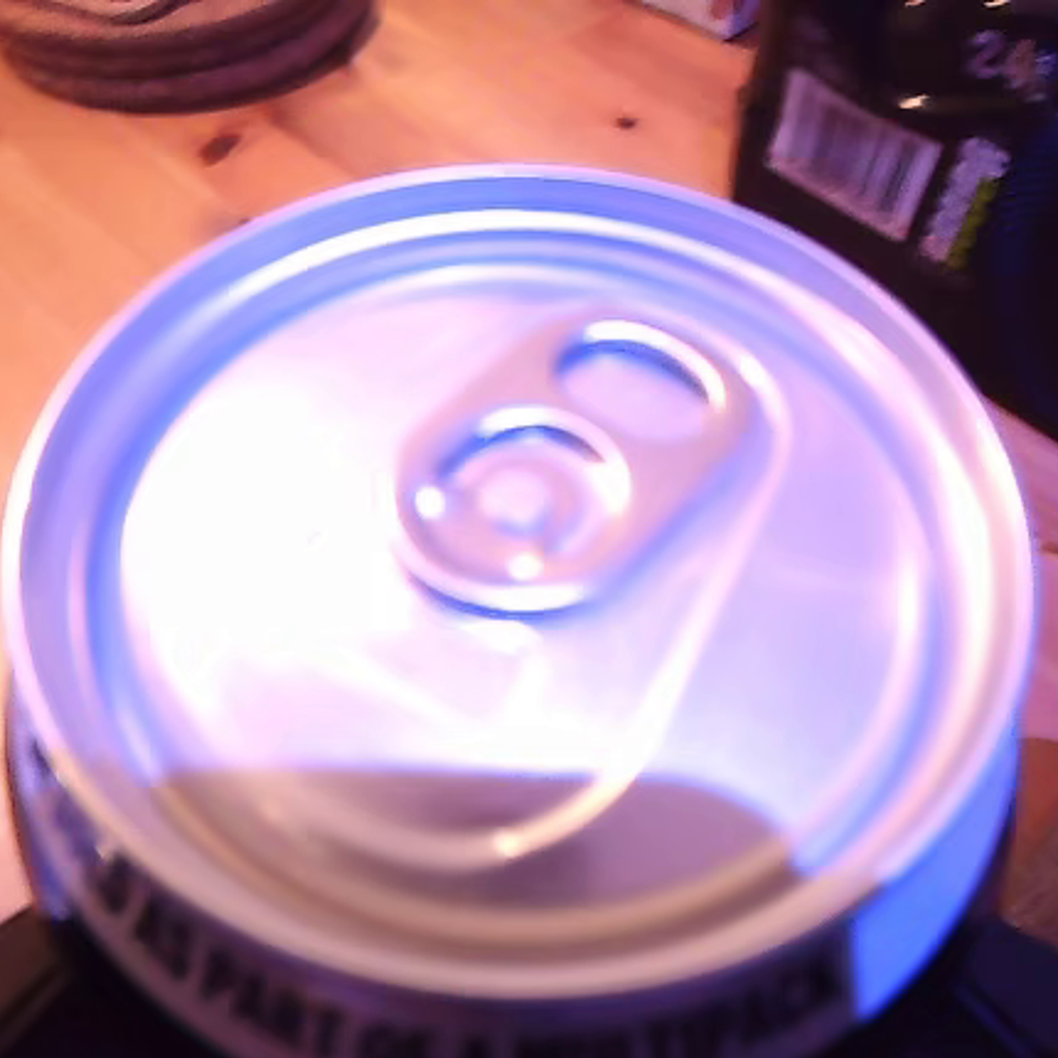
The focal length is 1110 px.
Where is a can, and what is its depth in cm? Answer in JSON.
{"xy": [517, 559], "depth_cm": 9.0}
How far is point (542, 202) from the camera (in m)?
0.110
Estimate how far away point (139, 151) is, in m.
0.488
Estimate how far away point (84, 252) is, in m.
0.447
